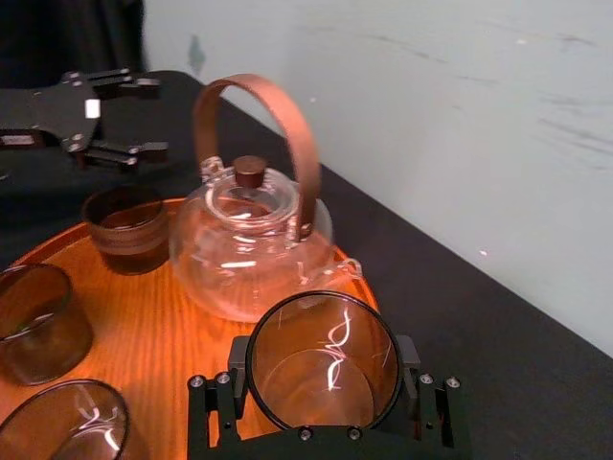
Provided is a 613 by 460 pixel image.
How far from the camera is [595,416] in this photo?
290mm

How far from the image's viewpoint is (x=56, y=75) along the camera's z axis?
905 mm

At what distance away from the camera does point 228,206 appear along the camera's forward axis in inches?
11.76

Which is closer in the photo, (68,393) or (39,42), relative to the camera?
(68,393)

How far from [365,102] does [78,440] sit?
41.7 centimetres

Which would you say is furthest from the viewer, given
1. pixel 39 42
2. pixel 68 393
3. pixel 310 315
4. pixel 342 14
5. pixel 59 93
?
pixel 39 42

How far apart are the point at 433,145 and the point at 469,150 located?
0.136 ft

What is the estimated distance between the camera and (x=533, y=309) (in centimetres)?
36.7

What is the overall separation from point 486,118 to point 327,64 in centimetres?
21.9

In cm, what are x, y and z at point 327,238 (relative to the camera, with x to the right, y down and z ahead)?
(1.5, 0.2, 31.8)

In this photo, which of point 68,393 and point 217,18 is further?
point 217,18

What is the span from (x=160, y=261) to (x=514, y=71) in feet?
1.17

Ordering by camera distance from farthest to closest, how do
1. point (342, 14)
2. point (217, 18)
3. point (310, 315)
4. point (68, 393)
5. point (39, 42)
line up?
point (39, 42)
point (217, 18)
point (342, 14)
point (68, 393)
point (310, 315)

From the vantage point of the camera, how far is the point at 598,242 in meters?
0.31

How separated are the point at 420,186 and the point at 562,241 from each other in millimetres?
151

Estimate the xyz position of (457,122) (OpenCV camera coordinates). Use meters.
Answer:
(0.145, -0.111, 0.366)

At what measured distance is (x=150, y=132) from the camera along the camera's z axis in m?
0.58

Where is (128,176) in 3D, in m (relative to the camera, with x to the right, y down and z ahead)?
(-0.234, -0.077, 0.487)

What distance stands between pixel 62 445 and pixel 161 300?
0.412 ft

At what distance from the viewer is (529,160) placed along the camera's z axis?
12.89 inches

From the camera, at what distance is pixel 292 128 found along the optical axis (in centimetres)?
23.6

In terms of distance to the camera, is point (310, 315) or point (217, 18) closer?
point (310, 315)

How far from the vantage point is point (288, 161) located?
1.798 ft
